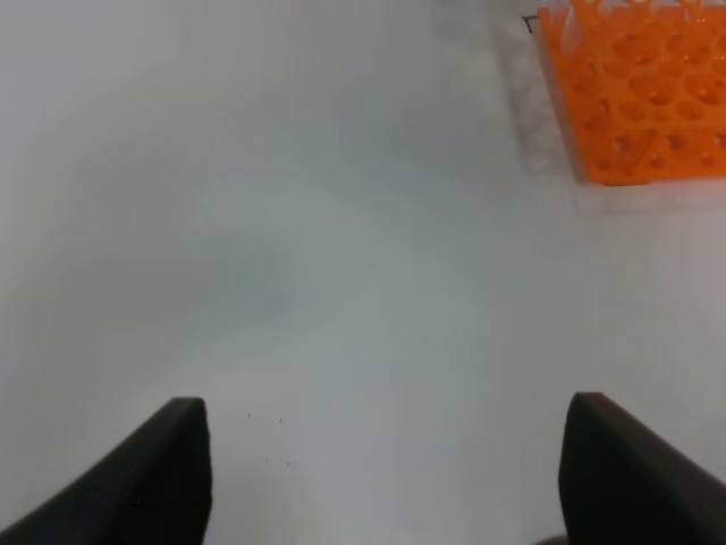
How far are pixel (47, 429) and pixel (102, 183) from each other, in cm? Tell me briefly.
Around 16 centimetres.

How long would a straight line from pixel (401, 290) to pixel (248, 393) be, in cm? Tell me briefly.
Somewhere around 11 centimetres.

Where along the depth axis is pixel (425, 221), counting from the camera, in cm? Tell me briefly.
About 43 centimetres.

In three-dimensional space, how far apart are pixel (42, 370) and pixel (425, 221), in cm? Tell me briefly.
23 centimetres or so.

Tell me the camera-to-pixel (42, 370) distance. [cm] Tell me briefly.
Around 36 centimetres.

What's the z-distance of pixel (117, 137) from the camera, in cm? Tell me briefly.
The camera is 45 centimetres from pixel (117, 137).

